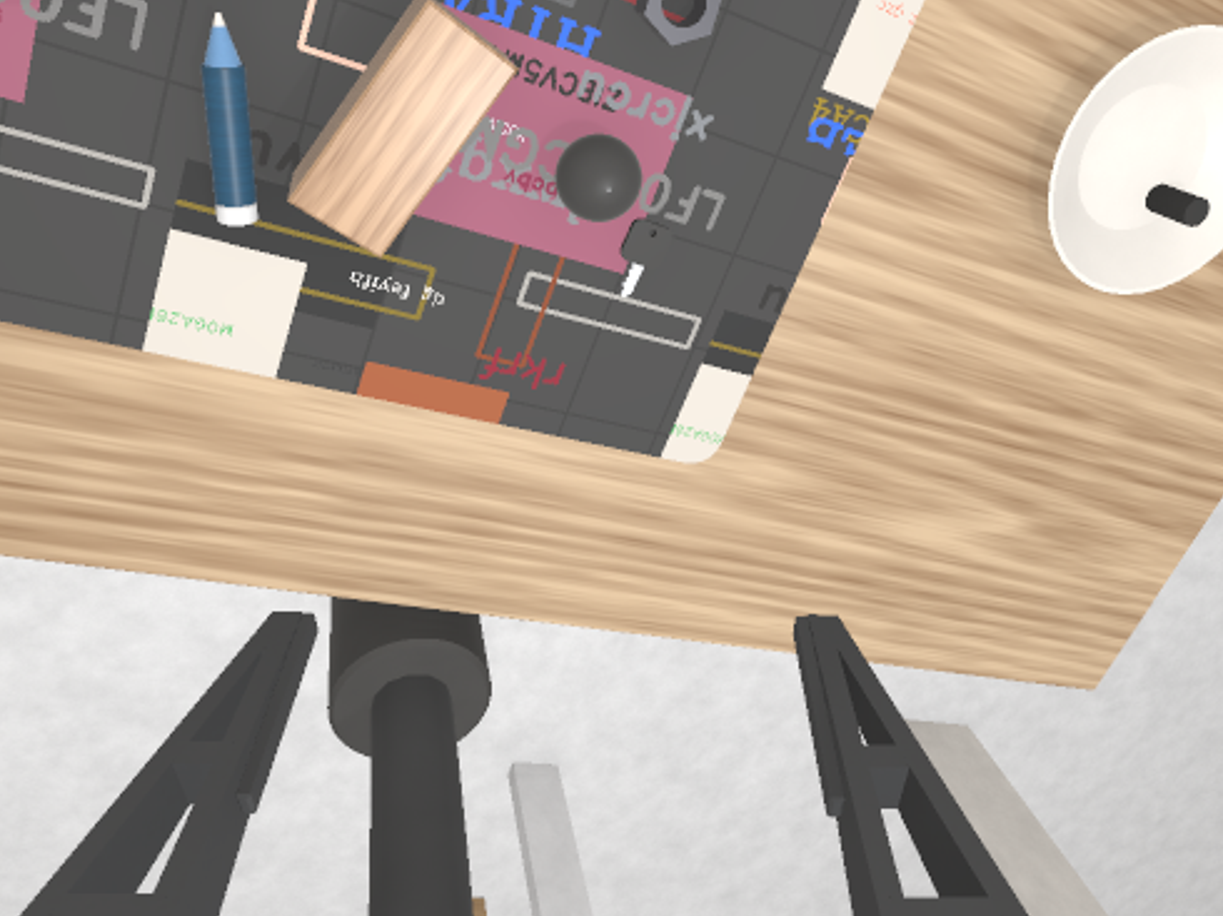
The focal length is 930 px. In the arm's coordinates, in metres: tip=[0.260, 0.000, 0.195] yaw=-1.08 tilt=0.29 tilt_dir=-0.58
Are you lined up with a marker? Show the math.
Marker: pixel (228, 128)
Going straight down, the gripper lands at: (433, 177)
Offset right in the image ≈ -0.078 m
Offset up in the image ≈ 0.017 m
Image right, in the arm's axes = (cos(yaw), sin(yaw)) = (cos(-1.08), sin(-1.08)) = (0.471, -0.882)
Image up, in the arm's axes = (-sin(yaw), cos(yaw)) = (0.882, 0.471)
Move = offset right · image right + offset up · image up = -0.078 · (0.471, -0.882) + 0.017 · (0.882, 0.471) = (-0.022, 0.077) m
Target = tip + move = (0.260, 0.000) + (-0.022, 0.077) = (0.238, 0.077) m
Distance to move = √((-0.022)² + 0.077²) = 0.080 m
Lined up (within 0.02 m)? 0.080 ≥ 0.02, so no
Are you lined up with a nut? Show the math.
Nut: pixel (700, 11)
Going straight down, the gripper lands at: (433, 177)
Offset right in the image ≈ 0.123 m
Offset up in the image ≈ 0.059 m
Image right, in the arm's axes = (cos(yaw), sin(yaw)) = (cos(-1.08), sin(-1.08)) = (0.471, -0.882)
Image up, in the arm's axes = (-sin(yaw), cos(yaw)) = (0.882, 0.471)
Move = offset right · image right + offset up · image up = 0.123 · (0.471, -0.882) + 0.059 · (0.882, 0.471) = (0.110, -0.081) m
Target = tip + move = (0.260, 0.000) + (0.110, -0.081) = (0.370, -0.081) m
Distance to move = √(0.110² + (-0.081)²) = 0.137 m
Lined up (within 0.02 m)? 0.137 ≥ 0.02, so no
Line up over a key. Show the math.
Key: pixel (642, 250)
Going straight down, the gripper lands at: (433, 177)
Offset right in the image ≈ 0.101 m
Offset up in the image ≈ -0.054 m
Image right, in the arm's axes = (cos(yaw), sin(yaw)) = (cos(-1.08), sin(-1.08)) = (0.471, -0.882)
Image up, in the arm's axes = (-sin(yaw), cos(yaw)) = (0.882, 0.471)
Move = offset right · image right + offset up · image up = 0.101 · (0.471, -0.882) + (-0.054) · (0.882, 0.471) = (0.000, -0.115) m
Target = tip + move = (0.260, 0.000) + (0.000, -0.115) = (0.260, -0.115) m
Distance to move = √(0.000² + (-0.115)²) = 0.115 m
Lined up to begin with (within 0.02 m)? 0.115 ≥ 0.02, so no
